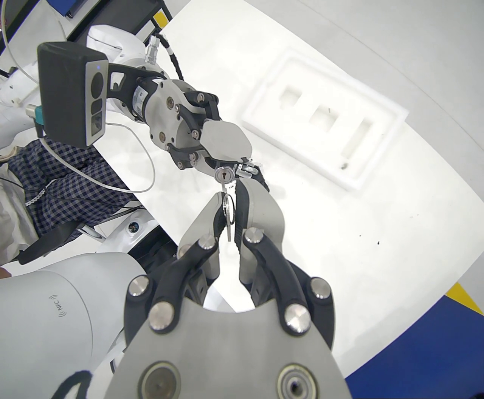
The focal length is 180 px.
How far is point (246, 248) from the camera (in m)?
0.084
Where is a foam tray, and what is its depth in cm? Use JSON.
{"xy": [377, 113], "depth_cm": 38.3}
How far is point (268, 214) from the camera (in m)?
0.096
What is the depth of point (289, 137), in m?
0.409
